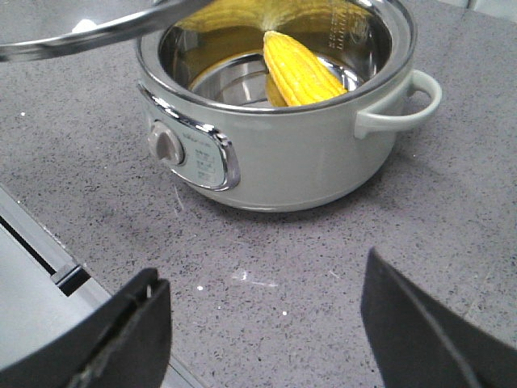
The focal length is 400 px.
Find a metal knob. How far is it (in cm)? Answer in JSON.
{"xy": [166, 145], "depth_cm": 32.6}
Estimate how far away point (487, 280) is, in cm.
32.7
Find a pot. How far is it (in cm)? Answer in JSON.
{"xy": [250, 153], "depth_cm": 29.7}
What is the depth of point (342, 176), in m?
0.333
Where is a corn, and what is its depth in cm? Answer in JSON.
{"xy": [302, 78], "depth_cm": 36.3}
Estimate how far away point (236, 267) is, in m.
0.345
